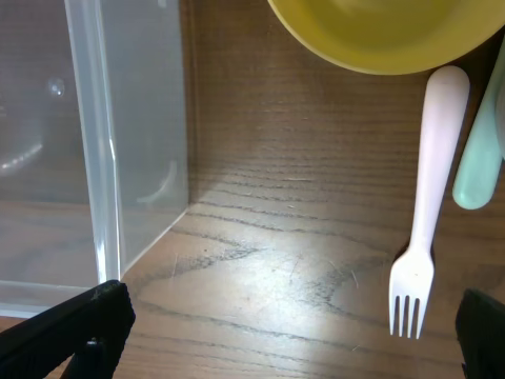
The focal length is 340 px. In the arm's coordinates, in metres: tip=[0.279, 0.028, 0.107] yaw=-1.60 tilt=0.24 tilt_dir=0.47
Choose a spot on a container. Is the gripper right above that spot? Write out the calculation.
Container: at (72, 148)
Spot straight below the gripper: (312, 202)
Error right in the image ≈ -0.159 m
Error up in the image ≈ 0.031 m
Image right, in the arm's axes = (cos(yaw), sin(yaw)) = (cos(-1.60), sin(-1.60)) = (-0.029, -1.000)
Image up, in the arm's axes = (-sin(yaw), cos(yaw)) = (1.000, -0.029)
Move = error right × image right + error up × image up = -0.159 × (-0.029, -1.000) + 0.031 × (1.000, -0.029) = (0.036, 0.158) m
Target = tip + move = (0.279, 0.028) + (0.036, 0.158) = (0.315, 0.186) m
Length of the move = √(0.036² + 0.158²) = 0.162 m
Lined up (within 0.02 m)? 0.162 ≥ 0.02, so no
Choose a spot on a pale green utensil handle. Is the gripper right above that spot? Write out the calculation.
Pale green utensil handle: at (476, 180)
Spot straight below the gripper: (312, 202)
Error right in the image ≈ 0.089 m
Error up in the image ≈ 0.019 m
Image right, in the arm's axes = (cos(yaw), sin(yaw)) = (cos(-1.60), sin(-1.60)) = (-0.029, -1.000)
Image up, in the arm's axes = (-sin(yaw), cos(yaw)) = (1.000, -0.029)
Move = error right × image right + error up × image up = 0.089 × (-0.029, -1.000) + 0.019 × (1.000, -0.029) = (0.016, -0.090) m
Target = tip + move = (0.279, 0.028) + (0.016, -0.090) = (0.295, -0.062) m
Length of the move = √(0.016² + (-0.090)²) = 0.091 m
Lined up (within 0.02 m)? 0.091 ≥ 0.02, so no
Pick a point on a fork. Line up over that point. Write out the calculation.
Fork: at (447, 88)
Spot straight below the gripper: (312, 202)
Error right in the image ≈ 0.069 m
Error up in the image ≈ 0.067 m
Image right, in the arm's axes = (cos(yaw), sin(yaw)) = (cos(-1.60), sin(-1.60)) = (-0.029, -1.000)
Image up, in the arm's axes = (-sin(yaw), cos(yaw)) = (1.000, -0.029)
Move = error right × image right + error up × image up = 0.069 × (-0.029, -1.000) + 0.067 × (1.000, -0.029) = (0.065, -0.071) m
Target = tip + move = (0.279, 0.028) + (0.065, -0.071) = (0.344, -0.043) m
Length of the move = √(0.065² + (-0.071)²) = 0.096 m
Already lined up (within 0.02 m)? 0.096 ≥ 0.02, so no
